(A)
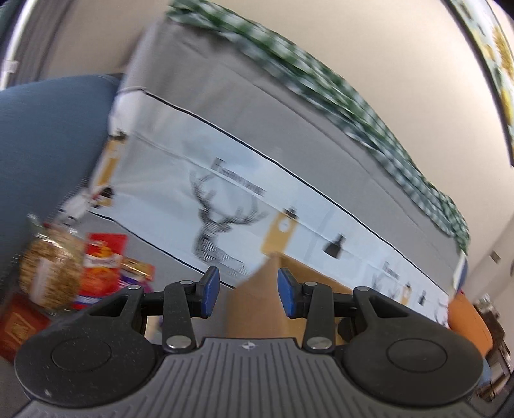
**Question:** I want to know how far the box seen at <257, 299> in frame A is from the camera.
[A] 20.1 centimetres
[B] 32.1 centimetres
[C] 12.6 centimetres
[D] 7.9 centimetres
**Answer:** [B] 32.1 centimetres

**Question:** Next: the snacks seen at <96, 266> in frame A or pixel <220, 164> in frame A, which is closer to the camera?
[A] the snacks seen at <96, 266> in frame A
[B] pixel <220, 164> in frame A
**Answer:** [A] the snacks seen at <96, 266> in frame A

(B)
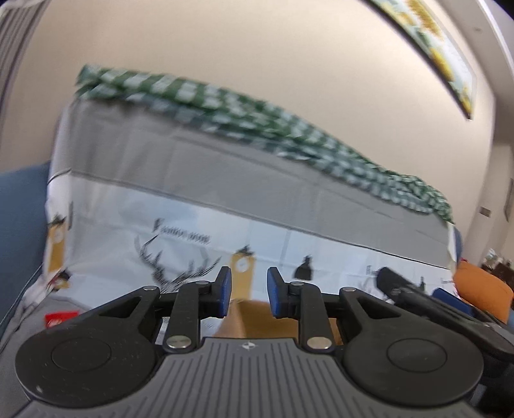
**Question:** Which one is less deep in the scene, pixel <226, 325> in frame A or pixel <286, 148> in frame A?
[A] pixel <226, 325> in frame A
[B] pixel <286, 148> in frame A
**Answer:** [A] pixel <226, 325> in frame A

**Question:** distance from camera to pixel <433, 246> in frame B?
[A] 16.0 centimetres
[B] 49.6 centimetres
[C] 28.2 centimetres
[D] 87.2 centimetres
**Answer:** [D] 87.2 centimetres

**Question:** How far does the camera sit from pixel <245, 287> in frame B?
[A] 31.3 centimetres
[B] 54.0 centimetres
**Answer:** [B] 54.0 centimetres

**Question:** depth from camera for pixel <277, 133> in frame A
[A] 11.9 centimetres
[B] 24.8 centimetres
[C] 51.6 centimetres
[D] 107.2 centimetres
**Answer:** [C] 51.6 centimetres

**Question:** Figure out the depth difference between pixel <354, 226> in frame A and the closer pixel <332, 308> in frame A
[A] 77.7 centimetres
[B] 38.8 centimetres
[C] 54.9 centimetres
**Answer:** [C] 54.9 centimetres

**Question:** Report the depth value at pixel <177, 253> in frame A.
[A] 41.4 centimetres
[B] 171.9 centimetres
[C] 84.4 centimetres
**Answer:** [A] 41.4 centimetres

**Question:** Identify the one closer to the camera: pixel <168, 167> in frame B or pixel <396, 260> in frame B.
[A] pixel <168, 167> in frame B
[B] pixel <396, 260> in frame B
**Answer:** [A] pixel <168, 167> in frame B

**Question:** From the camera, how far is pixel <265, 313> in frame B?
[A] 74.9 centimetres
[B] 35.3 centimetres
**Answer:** [B] 35.3 centimetres

